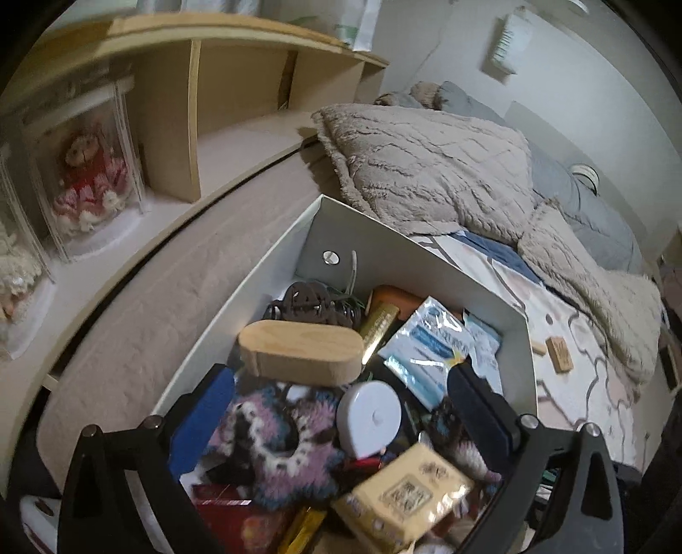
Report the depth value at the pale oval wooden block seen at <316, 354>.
16.7 cm
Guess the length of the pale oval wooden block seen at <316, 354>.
8.4 cm
